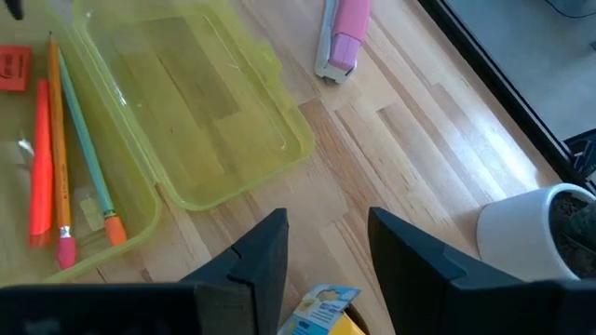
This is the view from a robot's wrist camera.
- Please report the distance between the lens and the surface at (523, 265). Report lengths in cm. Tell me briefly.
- The distance between the lens and the surface at (523, 265) is 27.4 centimetres.
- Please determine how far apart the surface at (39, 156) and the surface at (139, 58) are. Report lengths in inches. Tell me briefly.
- The surface at (39, 156) and the surface at (139, 58) are 4.9 inches apart.
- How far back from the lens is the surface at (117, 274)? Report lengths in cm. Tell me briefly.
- The estimated depth of the surface at (117, 274) from the camera is 22.1 centimetres.
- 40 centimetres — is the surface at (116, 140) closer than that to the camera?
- Yes.
